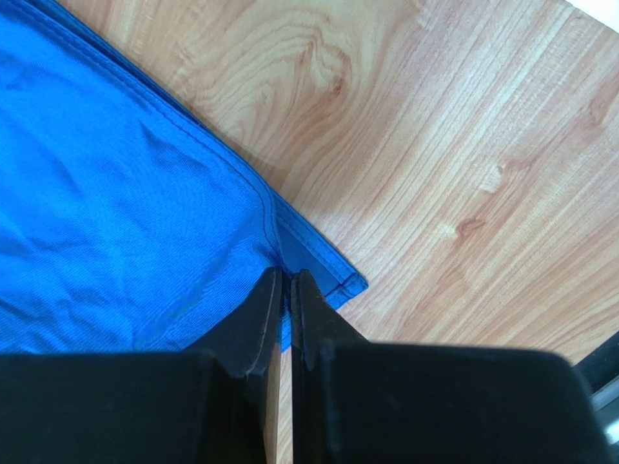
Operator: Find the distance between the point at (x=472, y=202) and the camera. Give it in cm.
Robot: 16.6 cm
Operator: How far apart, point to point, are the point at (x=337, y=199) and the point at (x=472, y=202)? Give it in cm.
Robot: 5.3 cm
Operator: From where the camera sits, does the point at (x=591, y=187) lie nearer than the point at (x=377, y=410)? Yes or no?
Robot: No
